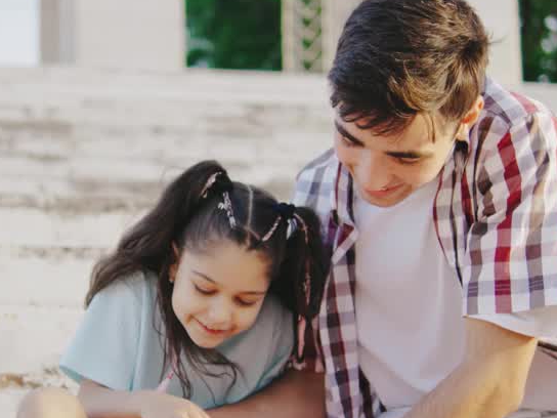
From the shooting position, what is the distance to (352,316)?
2115mm

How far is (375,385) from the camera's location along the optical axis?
213 cm

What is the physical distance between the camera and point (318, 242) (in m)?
2.19

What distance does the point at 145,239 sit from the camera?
7.34 ft

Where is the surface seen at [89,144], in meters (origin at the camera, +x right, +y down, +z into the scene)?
(-0.88, -0.30, 5.17)

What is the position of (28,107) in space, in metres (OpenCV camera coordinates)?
(-1.25, -0.51, 5.53)

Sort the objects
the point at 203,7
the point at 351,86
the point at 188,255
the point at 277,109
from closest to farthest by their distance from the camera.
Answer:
the point at 351,86
the point at 188,255
the point at 277,109
the point at 203,7

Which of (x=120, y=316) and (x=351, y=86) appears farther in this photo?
(x=120, y=316)

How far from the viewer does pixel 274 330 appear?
7.46 feet

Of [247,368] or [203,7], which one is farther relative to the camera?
[203,7]

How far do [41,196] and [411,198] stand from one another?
1.64 m

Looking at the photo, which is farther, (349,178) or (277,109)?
(277,109)

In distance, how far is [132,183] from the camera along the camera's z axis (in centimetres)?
457

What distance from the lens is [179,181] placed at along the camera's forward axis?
229cm

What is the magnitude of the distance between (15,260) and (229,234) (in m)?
1.01

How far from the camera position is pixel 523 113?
190 cm

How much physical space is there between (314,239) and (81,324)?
49 cm

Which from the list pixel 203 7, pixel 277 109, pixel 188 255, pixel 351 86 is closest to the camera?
pixel 351 86

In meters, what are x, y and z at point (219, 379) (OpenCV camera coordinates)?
(-0.12, 0.34, 2.22)

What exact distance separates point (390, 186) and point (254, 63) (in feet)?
69.7

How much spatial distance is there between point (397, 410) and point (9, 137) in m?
3.46

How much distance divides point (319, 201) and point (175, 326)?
39 cm

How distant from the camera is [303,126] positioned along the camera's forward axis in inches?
225
